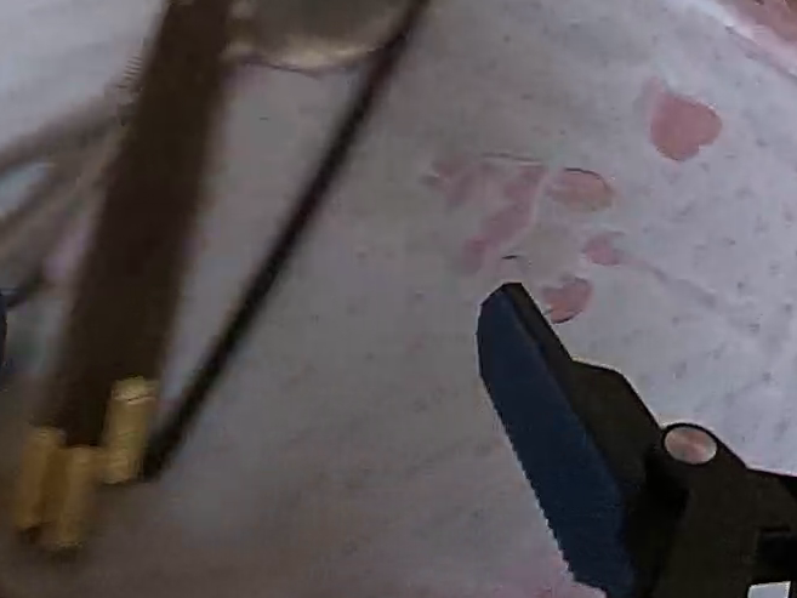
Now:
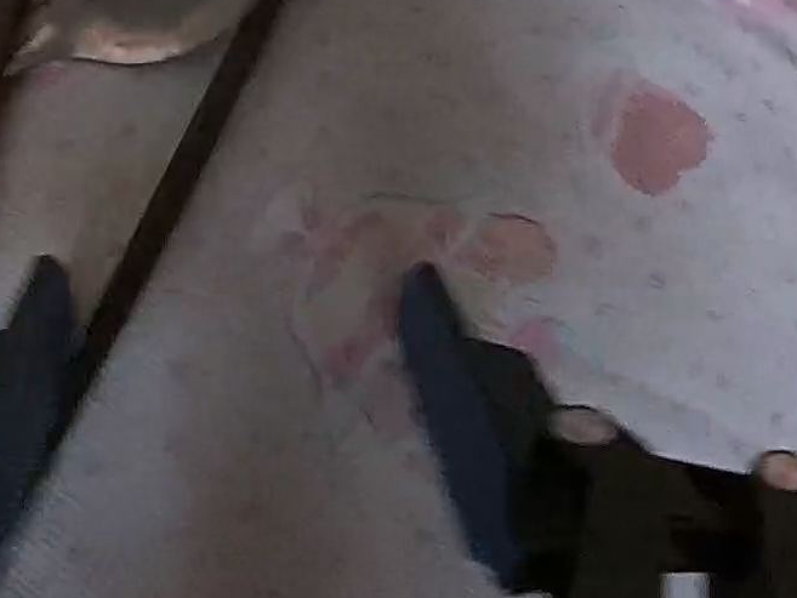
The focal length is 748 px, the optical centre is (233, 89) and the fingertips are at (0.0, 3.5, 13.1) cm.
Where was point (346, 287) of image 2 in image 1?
[468, 209]
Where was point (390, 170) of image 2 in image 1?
[493, 139]
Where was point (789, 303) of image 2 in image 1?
[789, 237]
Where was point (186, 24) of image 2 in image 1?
[346, 42]
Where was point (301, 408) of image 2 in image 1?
[440, 279]
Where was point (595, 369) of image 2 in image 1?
[644, 265]
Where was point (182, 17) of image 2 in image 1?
[344, 38]
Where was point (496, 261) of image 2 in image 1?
[572, 196]
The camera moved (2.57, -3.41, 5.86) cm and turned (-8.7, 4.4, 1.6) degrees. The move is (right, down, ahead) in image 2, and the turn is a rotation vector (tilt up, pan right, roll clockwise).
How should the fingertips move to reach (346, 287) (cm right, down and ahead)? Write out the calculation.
Same point in image 1: (468, 209)
Lens distortion: small
Without the rotation = (468, 209) rotated by (8.7, -4.4, -1.6) degrees = (405, 88)
Disparity in y = 88 - 287 = -199 px
Pixels from centre = 88 - 89 = -1 px
Depth = (focal length × move down - pixels from centre × move ahead) / disparity = (748 × (-3.41) - (-1) × 5.86) / (-199) = (-2550.68 - (-5.86)) / (-199) = -2544.82 / (-199) = 12.8 cm
Right of the camera = (x - centre x) × depth / focal length = (346 - 233) × 12.8 / 748 = 1.9 cm
Down from the camera = (y - centre y) × depth / focal length = (287 - 89) × 12.8 / 748 = 3.4 cm
Offset = (right, down, depth) - fingertips = (1.9, 3.4, 12.8) - (0.0, 3.5, 13.1) = (1.9, -0.1, -0.3) cm
Between the fingers? maybe
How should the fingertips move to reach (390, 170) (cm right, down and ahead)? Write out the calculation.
Same point in image 1: (493, 139)
Lens distortion: small
Without the rotation = (493, 139) rotated by (8.7, -4.4, -1.6) degrees = (430, 19)
Disparity in y = 19 - 170 = -151 px
Pixels from centre = 19 - 89 = -70 px
Depth = (focal length × move down - pixels from centre × move ahead) / disparity = (748 × (-3.41) - (-70) × 5.86) / (-151) = (-2550.68 - (-410.2)) / (-151) = -2140.48 / (-151) = 14.2 cm
Right of the camera = (x - centre x) × depth / focal length = (390 - 233) × 14.2 / 748 = 3.0 cm
Down from the camera = (y - centre y) × depth / focal length = (170 - 89) × 14.2 / 748 = 1.5 cm
Offset = (right, down, depth) - fingertips = (3.0, 1.5, 14.2) - (0.0, 3.5, 13.1) = (3.0, -2.0, 1.1) cm
Between the fingers? no
